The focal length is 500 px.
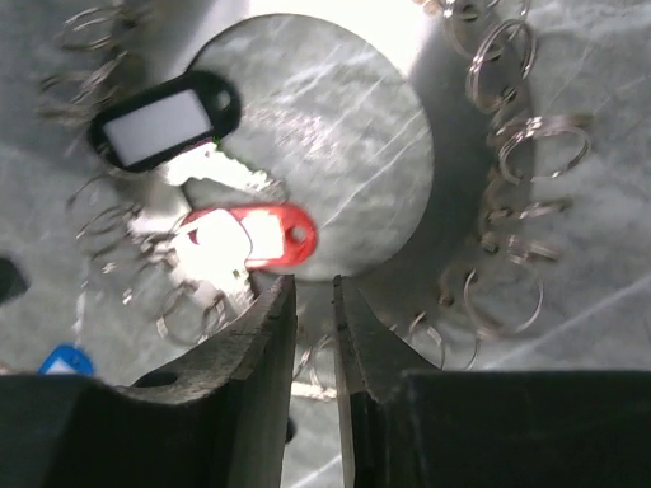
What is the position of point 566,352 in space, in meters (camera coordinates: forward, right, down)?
(0.159, 0.077, 0.034)

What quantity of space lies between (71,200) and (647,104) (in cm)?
19.2

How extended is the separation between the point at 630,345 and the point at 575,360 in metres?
0.016

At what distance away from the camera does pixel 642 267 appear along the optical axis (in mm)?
140

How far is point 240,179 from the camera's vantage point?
16.4cm

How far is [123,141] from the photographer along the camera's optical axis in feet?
0.509

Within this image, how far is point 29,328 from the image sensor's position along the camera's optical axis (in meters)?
0.232

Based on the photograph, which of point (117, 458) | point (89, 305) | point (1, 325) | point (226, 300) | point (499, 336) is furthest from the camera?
point (1, 325)

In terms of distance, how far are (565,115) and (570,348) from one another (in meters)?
0.074

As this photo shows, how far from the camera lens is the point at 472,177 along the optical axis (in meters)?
0.143

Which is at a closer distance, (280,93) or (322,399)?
(280,93)

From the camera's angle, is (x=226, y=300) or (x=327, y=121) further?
(x=226, y=300)

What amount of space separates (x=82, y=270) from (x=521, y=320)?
16.9 centimetres

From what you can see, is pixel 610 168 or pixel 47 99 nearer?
pixel 610 168

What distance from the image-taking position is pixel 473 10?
0.124 meters

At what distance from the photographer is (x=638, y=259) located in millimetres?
140

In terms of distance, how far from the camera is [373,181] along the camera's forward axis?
0.152 meters

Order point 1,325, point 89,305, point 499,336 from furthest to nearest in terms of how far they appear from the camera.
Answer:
1. point 1,325
2. point 89,305
3. point 499,336

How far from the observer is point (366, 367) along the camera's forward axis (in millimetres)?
81

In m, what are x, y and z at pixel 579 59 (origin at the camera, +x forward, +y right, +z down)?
(0.122, 0.064, -0.047)

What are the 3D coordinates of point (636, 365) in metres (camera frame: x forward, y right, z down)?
(0.154, 0.096, 0.037)

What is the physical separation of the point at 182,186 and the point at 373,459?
0.141 metres

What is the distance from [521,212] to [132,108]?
12.0 centimetres
